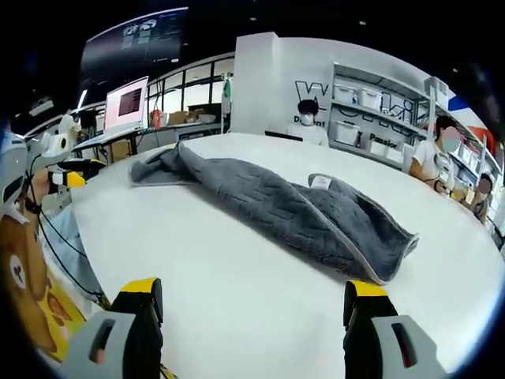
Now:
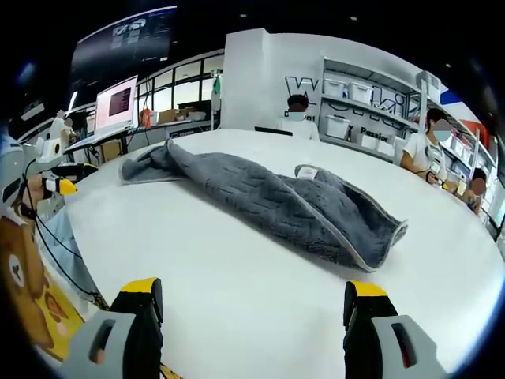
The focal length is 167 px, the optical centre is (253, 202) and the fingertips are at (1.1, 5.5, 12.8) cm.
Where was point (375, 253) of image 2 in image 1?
[386, 265]
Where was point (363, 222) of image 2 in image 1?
[375, 233]
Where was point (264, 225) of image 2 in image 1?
[278, 236]
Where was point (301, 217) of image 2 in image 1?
[315, 229]
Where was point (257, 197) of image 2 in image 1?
[271, 206]
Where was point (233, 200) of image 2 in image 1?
[246, 209]
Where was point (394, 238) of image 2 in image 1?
[406, 252]
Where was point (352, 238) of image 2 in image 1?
[364, 249]
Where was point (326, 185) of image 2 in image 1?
[339, 195]
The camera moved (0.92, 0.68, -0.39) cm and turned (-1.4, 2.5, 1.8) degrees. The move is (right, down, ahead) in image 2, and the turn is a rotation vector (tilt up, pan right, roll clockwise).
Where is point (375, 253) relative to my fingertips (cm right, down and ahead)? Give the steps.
In image 1: (386, 265)
Lens distortion: too large to triangulate
Depth: about 15.8 cm
Right of the camera: about 14.9 cm
Down from the camera: about 6.3 cm
Offset = (right, down, depth) - fingertips = (14.9, 6.3, 15.8) - (1.1, 5.5, 12.8) = (13.8, 0.8, 3.0) cm
Between the fingers? no
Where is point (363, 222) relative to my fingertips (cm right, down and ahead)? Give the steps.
In image 1: (375, 233)
Lens distortion: too large to triangulate
Depth: about 22.4 cm
Right of the camera: about 17.5 cm
Down from the camera: about 3.2 cm
Offset = (right, down, depth) - fingertips = (17.5, 3.2, 22.4) - (1.1, 5.5, 12.8) = (16.4, -2.3, 9.6) cm
Between the fingers? no
